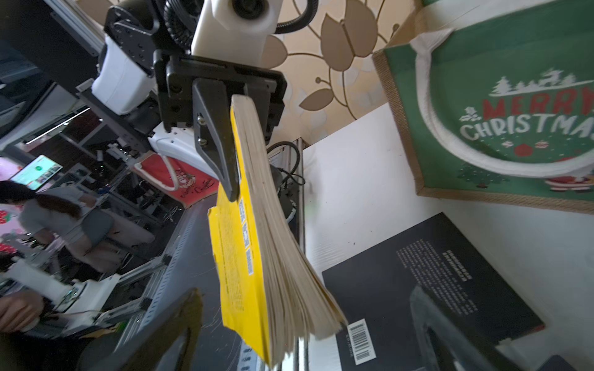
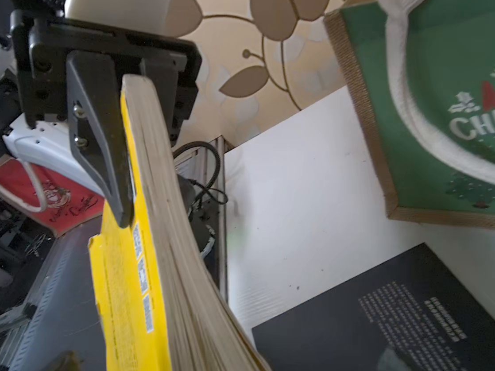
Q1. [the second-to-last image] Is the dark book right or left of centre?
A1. right

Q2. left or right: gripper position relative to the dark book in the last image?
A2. left

